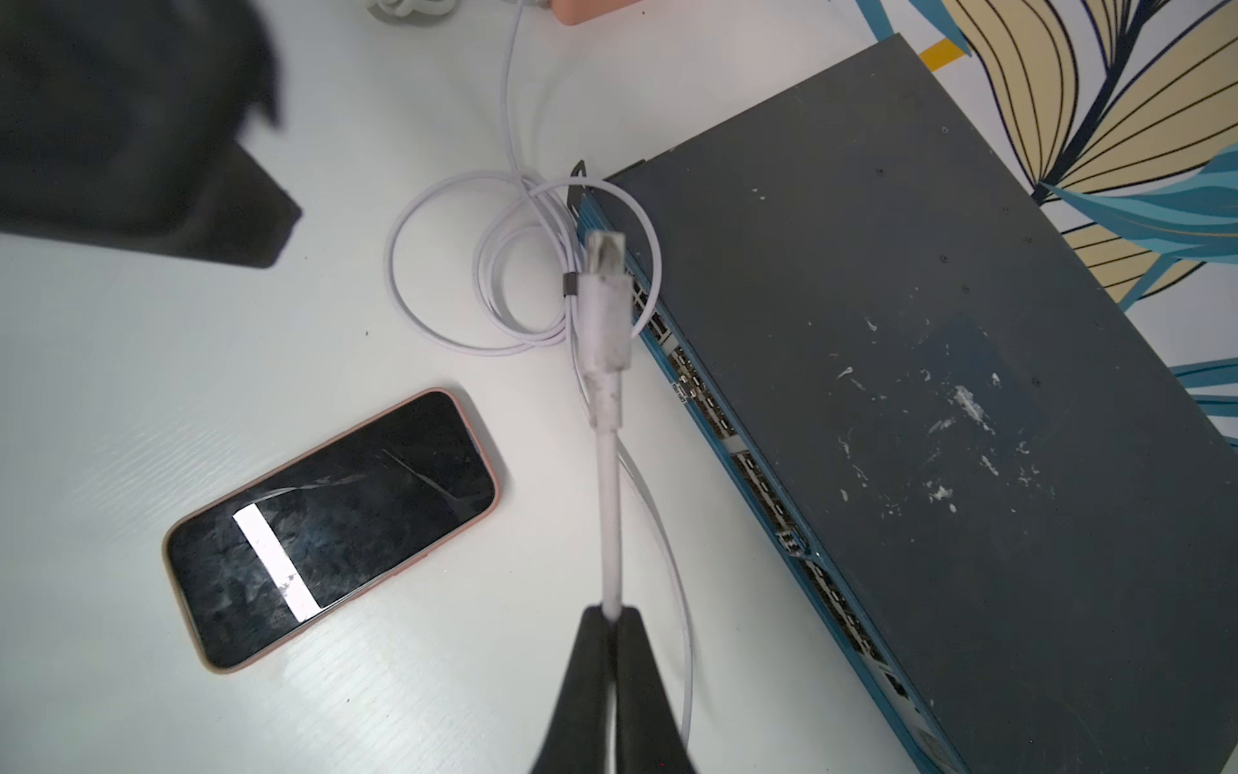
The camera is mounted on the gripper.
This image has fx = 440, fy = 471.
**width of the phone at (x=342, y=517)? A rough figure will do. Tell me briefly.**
Probably around 72 millimeters.

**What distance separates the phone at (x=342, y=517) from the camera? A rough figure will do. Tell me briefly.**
Close to 223 millimeters.

